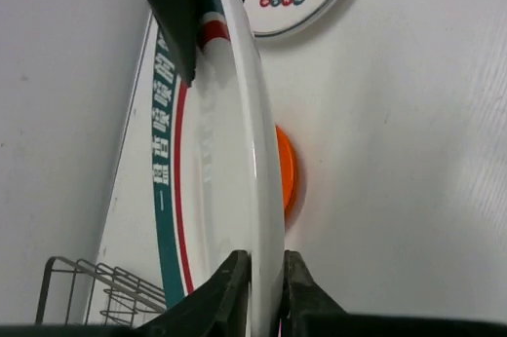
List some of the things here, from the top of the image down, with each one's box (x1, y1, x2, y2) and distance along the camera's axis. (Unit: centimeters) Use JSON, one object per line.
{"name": "orange lid", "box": [276, 126, 298, 218], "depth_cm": 41.2}
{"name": "metal wire rack", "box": [35, 257, 166, 327], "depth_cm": 64.8}

